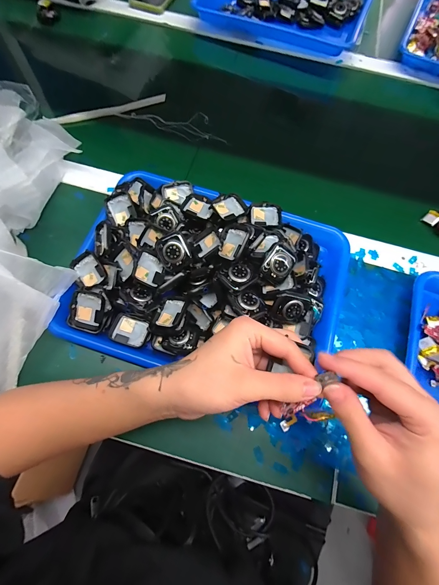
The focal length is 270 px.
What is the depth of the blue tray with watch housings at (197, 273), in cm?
33.4
